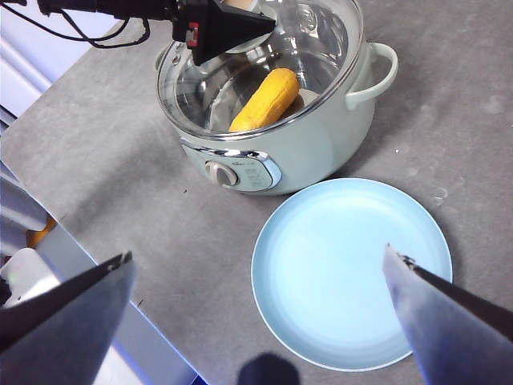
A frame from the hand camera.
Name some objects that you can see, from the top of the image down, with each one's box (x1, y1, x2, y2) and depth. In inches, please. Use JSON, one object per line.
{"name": "yellow corn cob", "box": [228, 68, 299, 132], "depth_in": 17.1}
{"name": "light blue plate", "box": [252, 179, 452, 371], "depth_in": 15.2}

